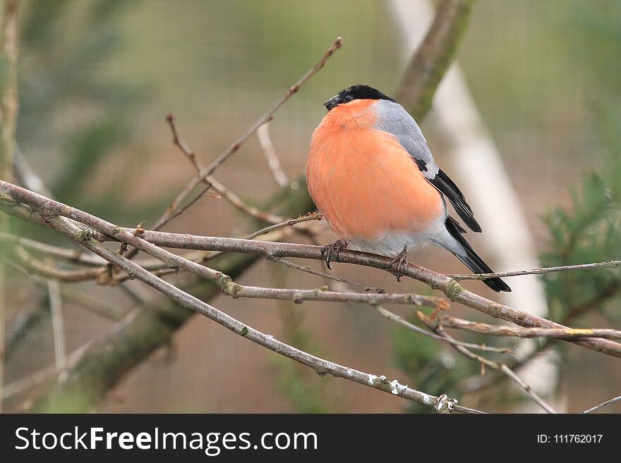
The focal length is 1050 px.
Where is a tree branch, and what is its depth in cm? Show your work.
Pixel: (238, 325)
Edges: (51, 223), (471, 409)
Apparent span = sqrt((471 - 51)^2 + (409 - 223)^2) = 459 px
Real span: about 25.0 cm
Depth = focal length * real span / apparent span = 1050 * 25.0 / 459 = 57.2 cm
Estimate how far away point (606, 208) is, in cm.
72.8
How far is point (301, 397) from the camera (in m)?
0.827
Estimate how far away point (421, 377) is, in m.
0.791
